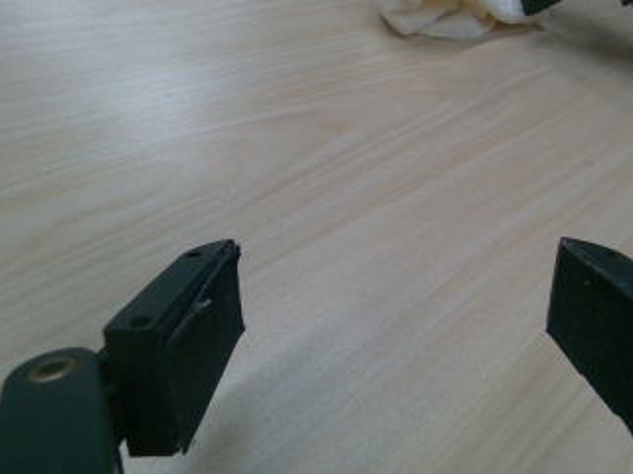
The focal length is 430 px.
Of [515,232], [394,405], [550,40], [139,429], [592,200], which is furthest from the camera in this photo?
[550,40]

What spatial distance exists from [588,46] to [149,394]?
0.426 metres

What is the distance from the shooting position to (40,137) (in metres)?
0.187

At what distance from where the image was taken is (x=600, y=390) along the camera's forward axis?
7.7 centimetres

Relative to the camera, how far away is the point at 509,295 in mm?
172

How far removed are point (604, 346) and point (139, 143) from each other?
187 mm

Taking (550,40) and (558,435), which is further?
(550,40)

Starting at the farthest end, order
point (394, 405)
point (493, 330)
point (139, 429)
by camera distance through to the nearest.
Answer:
point (493, 330)
point (394, 405)
point (139, 429)

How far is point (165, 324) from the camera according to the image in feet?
0.219

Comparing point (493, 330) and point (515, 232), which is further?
point (515, 232)

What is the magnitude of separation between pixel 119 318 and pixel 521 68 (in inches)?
12.69

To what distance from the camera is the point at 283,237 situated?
17.4cm

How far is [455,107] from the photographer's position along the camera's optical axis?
0.251 metres

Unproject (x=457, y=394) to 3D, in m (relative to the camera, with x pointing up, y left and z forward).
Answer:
(-0.054, -0.049, 0.144)

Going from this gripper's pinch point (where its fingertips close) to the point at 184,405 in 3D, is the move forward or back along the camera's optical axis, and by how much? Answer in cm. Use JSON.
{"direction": "back", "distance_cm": 4.1}

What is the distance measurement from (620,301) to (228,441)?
0.354 ft

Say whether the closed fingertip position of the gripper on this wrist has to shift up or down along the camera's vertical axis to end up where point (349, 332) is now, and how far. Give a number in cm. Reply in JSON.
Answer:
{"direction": "down", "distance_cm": 2.7}

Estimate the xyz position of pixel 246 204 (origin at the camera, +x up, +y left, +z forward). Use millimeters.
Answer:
(14, 29, 181)

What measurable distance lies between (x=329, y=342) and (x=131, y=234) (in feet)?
0.274

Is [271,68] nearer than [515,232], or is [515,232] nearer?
[515,232]

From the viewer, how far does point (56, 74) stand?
21.3 cm

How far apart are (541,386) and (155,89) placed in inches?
8.46

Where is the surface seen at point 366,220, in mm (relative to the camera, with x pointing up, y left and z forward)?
(7, -22, 186)

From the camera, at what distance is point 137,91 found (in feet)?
0.702

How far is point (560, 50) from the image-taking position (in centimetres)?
33.2

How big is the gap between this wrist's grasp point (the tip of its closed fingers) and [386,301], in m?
0.054

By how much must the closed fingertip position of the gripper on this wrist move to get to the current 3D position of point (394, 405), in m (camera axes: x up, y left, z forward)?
(-0.048, -0.006, 0.027)
